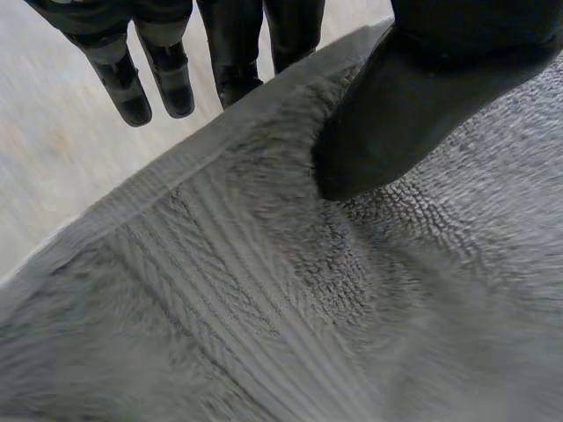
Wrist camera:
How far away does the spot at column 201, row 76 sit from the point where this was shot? 64.7 cm or so.
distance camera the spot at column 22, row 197 53.8 cm from the camera.
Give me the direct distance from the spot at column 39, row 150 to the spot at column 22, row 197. They're about 7.9 cm apart.
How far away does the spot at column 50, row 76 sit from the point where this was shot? The spot at column 50, row 76 sits about 55.7 cm away.
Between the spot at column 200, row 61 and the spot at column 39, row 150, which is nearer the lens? Should be the spot at column 39, row 150.
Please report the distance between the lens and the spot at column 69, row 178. It's about 56.2 cm away.
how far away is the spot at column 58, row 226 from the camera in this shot 55.3 cm or so.
